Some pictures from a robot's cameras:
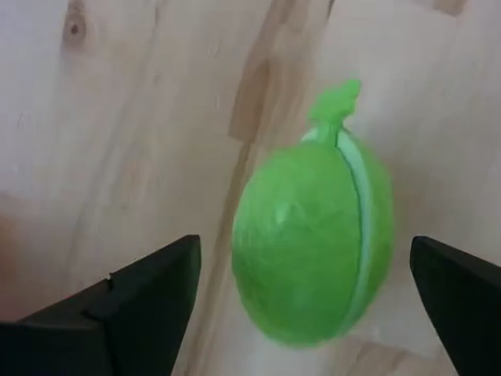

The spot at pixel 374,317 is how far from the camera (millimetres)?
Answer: The spot at pixel 374,317 has a depth from the camera of 177 mm.
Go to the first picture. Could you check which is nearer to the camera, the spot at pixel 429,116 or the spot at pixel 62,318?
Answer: Between the spot at pixel 429,116 and the spot at pixel 62,318, the one that comes first in depth is the spot at pixel 62,318.
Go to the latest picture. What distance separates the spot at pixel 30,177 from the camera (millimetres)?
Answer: Seen from the camera, the spot at pixel 30,177 lies at a depth of 175 mm.
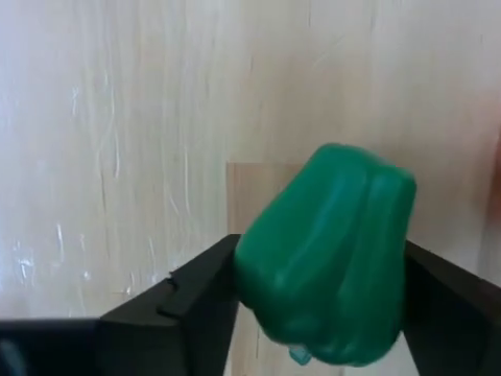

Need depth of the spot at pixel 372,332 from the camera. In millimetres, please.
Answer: The depth of the spot at pixel 372,332 is 77 mm.
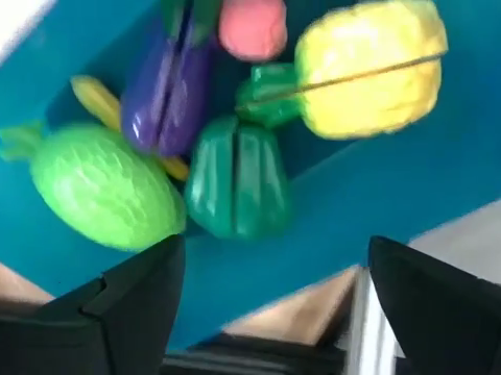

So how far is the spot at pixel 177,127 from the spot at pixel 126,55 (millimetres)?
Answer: The distance separating the spot at pixel 177,127 and the spot at pixel 126,55 is roughly 44 mm.
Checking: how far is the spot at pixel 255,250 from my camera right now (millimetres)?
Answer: Looking through the camera, the spot at pixel 255,250 is about 199 mm away.
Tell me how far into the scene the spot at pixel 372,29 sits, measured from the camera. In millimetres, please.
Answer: The spot at pixel 372,29 has a depth from the camera of 109 mm.
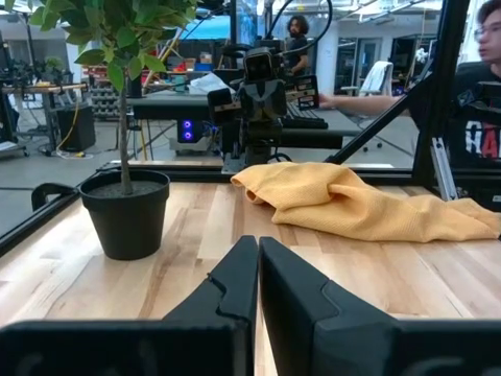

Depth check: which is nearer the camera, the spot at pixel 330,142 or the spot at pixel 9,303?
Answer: Looking at the spot at pixel 330,142 and the spot at pixel 9,303, what sits nearer the lens is the spot at pixel 9,303.
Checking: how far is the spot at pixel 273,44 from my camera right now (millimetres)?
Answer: From the viewpoint of this photo, the spot at pixel 273,44 is 619 mm away.
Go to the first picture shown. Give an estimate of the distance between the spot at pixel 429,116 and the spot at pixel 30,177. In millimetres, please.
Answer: As the crow flies, the spot at pixel 429,116 to the spot at pixel 30,177 is 191 mm.
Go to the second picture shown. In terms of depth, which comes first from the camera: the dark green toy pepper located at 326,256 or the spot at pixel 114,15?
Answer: In the depth comparison of the dark green toy pepper located at 326,256 and the spot at pixel 114,15, the closer one is the dark green toy pepper located at 326,256.
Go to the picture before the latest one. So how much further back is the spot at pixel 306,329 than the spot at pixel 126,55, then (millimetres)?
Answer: How much farther the spot at pixel 306,329 is than the spot at pixel 126,55 from the camera: 119 mm.
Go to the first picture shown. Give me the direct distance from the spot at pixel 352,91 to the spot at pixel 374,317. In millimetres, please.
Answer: The 3D distance between the spot at pixel 352,91 and the spot at pixel 374,317 comes to 115 mm.
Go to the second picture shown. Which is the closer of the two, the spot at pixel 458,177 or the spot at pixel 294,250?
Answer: Of the spot at pixel 294,250 and the spot at pixel 458,177, the one nearer the lens is the spot at pixel 294,250.
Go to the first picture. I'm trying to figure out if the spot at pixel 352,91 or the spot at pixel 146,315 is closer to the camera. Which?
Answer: Weighing the spot at pixel 352,91 against the spot at pixel 146,315 for camera distance, the nearer is the spot at pixel 146,315.
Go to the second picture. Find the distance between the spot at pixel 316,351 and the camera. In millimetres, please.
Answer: Seen from the camera, the spot at pixel 316,351 lies at a depth of 79 mm.
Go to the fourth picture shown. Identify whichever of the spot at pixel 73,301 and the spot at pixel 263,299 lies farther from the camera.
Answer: Comparing the spot at pixel 263,299 and the spot at pixel 73,301, the more distant object is the spot at pixel 73,301.
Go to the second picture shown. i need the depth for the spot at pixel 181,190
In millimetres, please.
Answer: The estimated depth of the spot at pixel 181,190 from the camera is 127 mm.
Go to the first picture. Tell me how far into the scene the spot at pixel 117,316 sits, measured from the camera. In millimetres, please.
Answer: The spot at pixel 117,316 is at a depth of 63 mm.
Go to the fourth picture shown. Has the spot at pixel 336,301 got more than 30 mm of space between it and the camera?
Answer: yep
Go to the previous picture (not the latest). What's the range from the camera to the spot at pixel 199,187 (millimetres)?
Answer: The distance from the camera to the spot at pixel 199,187 is 148 mm.
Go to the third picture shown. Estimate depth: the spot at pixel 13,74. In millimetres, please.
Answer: The range from the camera to the spot at pixel 13,74 is 136 mm.
